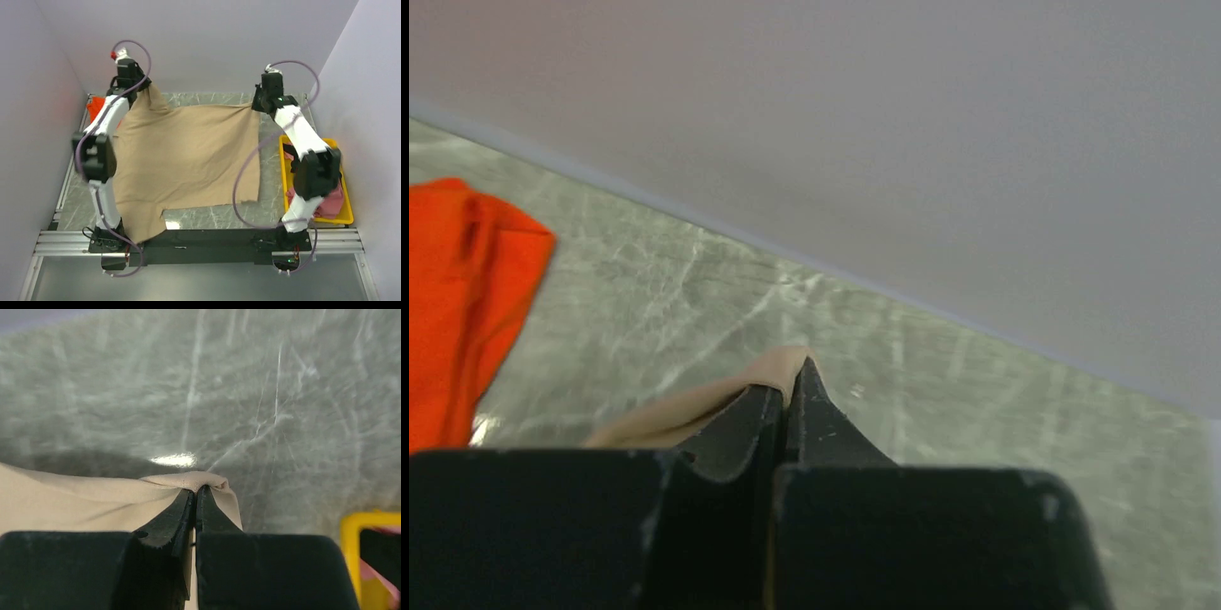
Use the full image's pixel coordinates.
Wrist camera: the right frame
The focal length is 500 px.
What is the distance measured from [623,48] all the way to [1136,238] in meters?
0.305

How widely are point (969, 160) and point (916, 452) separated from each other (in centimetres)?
27.1

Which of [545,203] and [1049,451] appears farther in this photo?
[1049,451]

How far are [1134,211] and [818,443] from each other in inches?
10.77

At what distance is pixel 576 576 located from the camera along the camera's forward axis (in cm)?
2.9

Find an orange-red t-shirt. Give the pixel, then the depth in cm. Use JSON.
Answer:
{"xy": [461, 306], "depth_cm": 25.3}

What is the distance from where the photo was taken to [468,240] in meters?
0.259

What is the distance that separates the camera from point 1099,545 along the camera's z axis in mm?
537

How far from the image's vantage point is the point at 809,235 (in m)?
0.380

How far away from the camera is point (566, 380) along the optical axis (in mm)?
312

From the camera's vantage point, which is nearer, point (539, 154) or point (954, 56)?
point (954, 56)

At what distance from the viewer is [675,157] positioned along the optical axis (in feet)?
1.014

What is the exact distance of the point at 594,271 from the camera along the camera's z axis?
1.097ft

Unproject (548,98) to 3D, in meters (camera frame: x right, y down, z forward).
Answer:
(-0.148, -0.117, 0.274)

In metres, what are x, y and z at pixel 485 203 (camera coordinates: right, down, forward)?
(-0.180, -0.058, 0.269)

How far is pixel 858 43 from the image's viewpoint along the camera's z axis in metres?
0.202

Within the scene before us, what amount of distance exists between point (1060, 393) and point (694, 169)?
46.6 centimetres
